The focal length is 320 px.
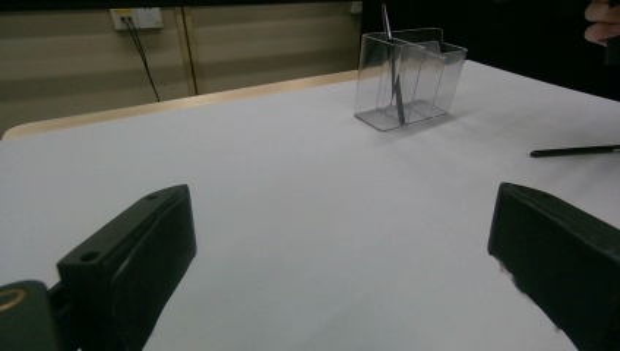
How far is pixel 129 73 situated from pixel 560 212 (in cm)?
150.7

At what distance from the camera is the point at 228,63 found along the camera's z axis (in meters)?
1.480

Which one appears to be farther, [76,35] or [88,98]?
[88,98]

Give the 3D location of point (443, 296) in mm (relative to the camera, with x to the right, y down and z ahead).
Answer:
(83, 75, 197)

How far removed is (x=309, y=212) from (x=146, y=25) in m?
1.318

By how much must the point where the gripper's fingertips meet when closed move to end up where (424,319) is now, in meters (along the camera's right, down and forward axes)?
(0.057, 0.076, 0.070)

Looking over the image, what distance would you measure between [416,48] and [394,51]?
2.5 centimetres

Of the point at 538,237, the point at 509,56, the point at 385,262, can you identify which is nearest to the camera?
the point at 538,237

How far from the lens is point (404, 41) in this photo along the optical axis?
36.7 cm

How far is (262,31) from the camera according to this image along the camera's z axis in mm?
1484

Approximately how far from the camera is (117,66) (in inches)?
49.14

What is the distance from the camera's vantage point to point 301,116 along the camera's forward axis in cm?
41.0

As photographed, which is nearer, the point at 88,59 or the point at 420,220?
the point at 420,220

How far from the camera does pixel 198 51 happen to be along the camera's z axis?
1.384 metres

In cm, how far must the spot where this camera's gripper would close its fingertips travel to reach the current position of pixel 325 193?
16.6

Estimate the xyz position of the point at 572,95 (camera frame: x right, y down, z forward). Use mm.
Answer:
(421, -129, 505)

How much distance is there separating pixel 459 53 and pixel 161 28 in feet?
4.152

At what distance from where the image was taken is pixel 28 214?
0.802 ft

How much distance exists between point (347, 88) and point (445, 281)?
36.1cm

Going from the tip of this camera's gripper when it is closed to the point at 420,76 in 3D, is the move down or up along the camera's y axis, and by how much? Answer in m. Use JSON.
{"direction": "up", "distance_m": 0.122}

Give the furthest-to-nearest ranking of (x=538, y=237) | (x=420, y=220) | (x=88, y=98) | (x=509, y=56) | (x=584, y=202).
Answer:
(x=88, y=98)
(x=509, y=56)
(x=584, y=202)
(x=420, y=220)
(x=538, y=237)

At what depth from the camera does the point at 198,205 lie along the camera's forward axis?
0.260 m

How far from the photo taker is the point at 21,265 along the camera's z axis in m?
0.205

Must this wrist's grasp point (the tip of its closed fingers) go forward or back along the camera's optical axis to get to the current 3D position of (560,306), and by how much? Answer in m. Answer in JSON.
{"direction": "back", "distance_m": 0.040}

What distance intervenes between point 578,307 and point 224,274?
18.1 cm

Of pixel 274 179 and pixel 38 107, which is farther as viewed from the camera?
pixel 38 107

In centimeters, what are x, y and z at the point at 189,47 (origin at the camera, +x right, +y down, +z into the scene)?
(-52.1, -55.2, 135.7)
